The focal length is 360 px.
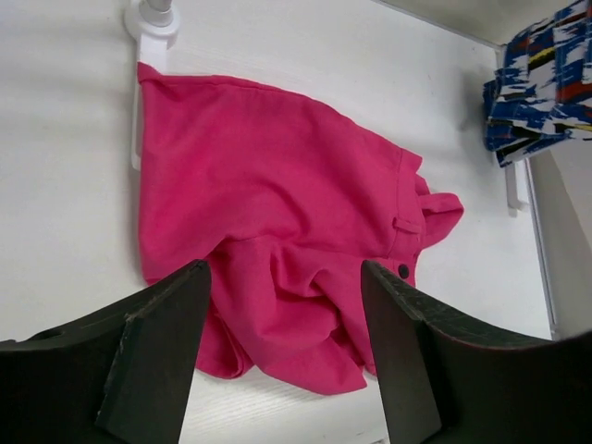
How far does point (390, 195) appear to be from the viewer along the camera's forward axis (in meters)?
0.495

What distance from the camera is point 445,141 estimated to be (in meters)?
0.657

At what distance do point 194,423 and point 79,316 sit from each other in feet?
0.533

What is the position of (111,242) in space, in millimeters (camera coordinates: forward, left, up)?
(371, 193, -16)

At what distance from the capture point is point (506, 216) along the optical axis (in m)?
0.712

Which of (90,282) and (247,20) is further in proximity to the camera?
(247,20)

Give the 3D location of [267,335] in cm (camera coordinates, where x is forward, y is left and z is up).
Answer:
(36.4, 3.1, -10.9)

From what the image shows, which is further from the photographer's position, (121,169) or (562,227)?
(562,227)

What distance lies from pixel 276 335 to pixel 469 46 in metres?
0.724

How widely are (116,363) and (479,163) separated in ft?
2.463

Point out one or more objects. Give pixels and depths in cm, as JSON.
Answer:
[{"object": "blue-and-white patterned garment", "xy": [541, 74], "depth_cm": 58.0}]

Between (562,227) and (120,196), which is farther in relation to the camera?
(562,227)

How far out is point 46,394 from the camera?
2.17 inches

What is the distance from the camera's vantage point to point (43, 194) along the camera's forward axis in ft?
1.144

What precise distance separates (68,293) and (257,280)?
182mm

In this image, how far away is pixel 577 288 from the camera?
75.6 centimetres

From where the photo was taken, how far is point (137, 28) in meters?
0.405

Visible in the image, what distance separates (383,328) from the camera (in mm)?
111
